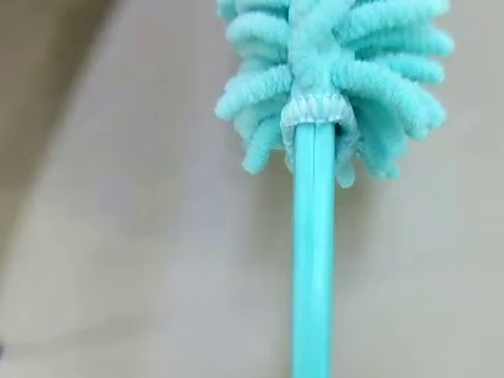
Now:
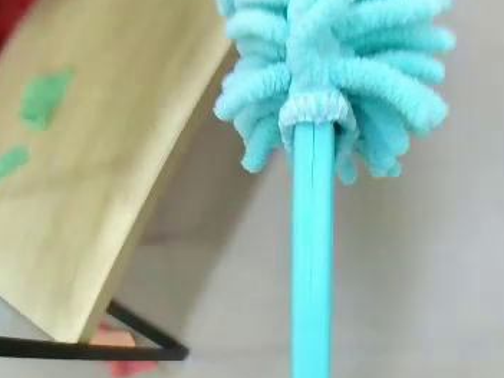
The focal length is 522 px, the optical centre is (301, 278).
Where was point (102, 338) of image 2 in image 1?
out of view
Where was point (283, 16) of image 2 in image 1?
moved
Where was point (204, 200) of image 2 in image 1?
out of view
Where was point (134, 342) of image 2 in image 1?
out of view
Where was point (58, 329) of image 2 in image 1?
out of view
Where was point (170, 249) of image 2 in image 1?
out of view
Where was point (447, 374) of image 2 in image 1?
[380, 316]
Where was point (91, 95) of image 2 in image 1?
out of view
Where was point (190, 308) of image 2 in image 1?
out of view
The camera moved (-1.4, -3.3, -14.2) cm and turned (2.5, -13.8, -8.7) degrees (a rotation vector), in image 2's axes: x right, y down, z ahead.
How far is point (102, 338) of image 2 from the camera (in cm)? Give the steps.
Match in image 1: out of view, so can't triangulate
Depth ≈ 46.0 cm
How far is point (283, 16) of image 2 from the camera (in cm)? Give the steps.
Match in image 1: it moved, so can't triangulate
Depth ≈ 11.7 cm
